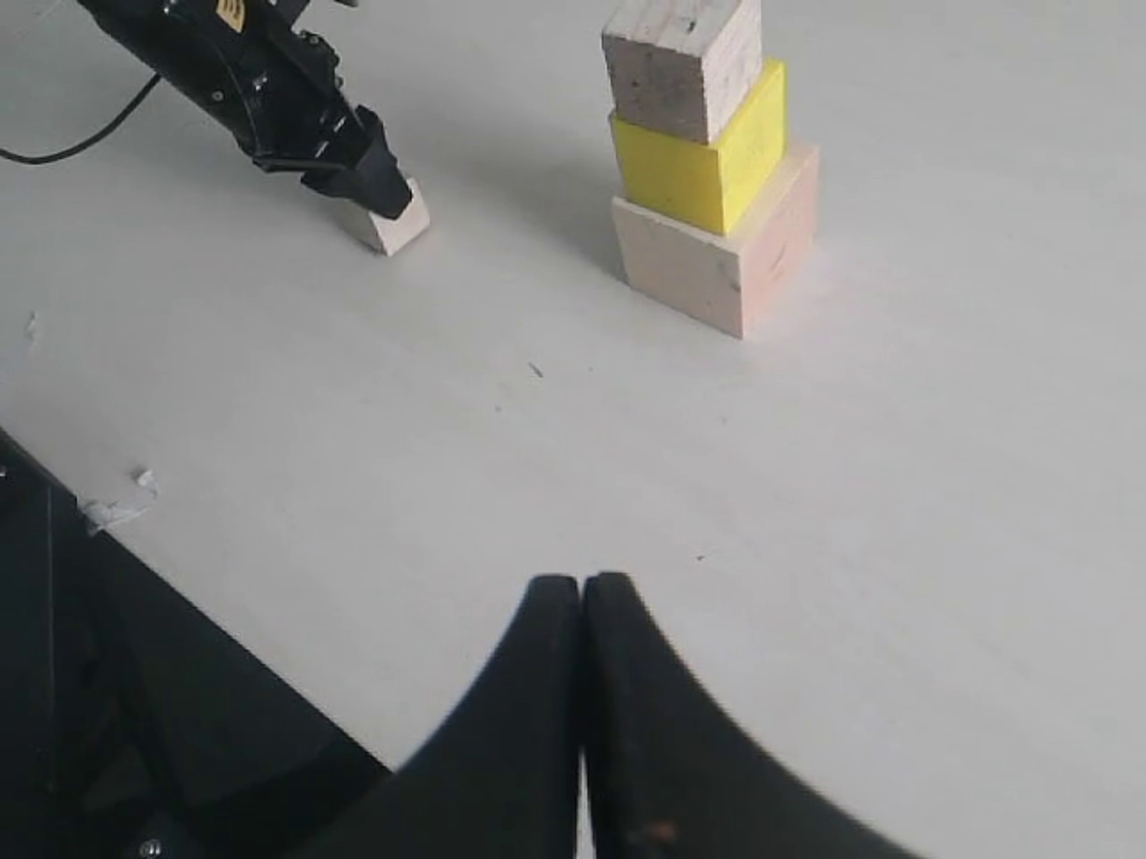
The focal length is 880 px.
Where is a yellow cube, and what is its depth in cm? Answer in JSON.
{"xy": [702, 187], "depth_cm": 41.8}
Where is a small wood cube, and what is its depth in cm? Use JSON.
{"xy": [683, 58], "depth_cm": 35.8}
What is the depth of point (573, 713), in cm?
9.2
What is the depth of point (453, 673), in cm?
44.3
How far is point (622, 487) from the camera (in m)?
0.472
